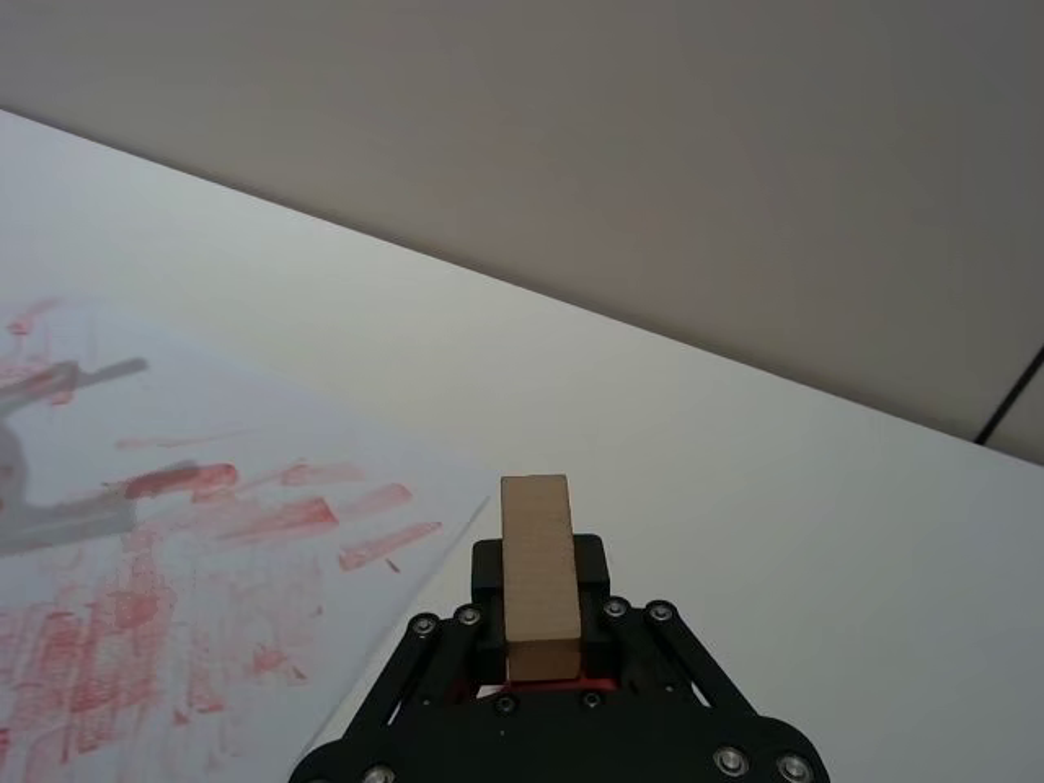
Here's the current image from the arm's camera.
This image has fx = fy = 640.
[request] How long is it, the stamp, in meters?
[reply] roughly 0.048 meters
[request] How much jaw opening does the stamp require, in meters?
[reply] roughly 0.017 meters
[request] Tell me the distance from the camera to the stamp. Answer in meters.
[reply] roughly 0.149 meters
